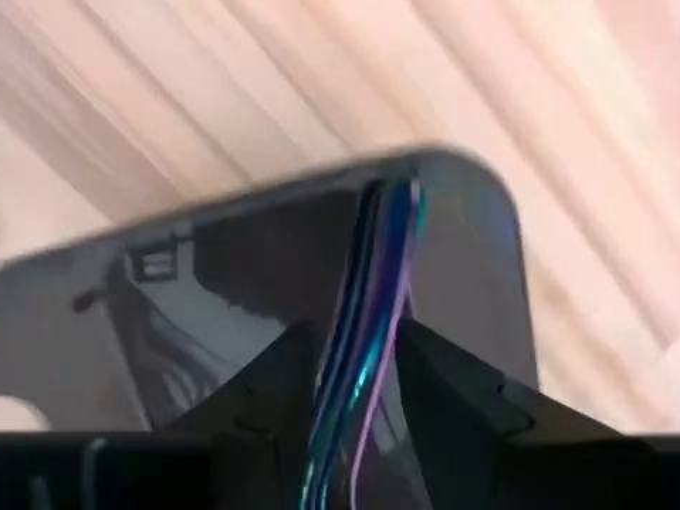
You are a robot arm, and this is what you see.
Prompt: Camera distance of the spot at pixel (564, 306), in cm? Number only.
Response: 22.5

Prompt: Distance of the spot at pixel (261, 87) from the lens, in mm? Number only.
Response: 182

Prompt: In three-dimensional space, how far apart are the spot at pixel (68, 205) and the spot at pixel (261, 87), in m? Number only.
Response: 0.091

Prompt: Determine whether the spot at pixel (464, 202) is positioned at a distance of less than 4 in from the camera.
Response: No

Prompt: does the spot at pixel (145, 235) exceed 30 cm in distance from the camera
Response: No

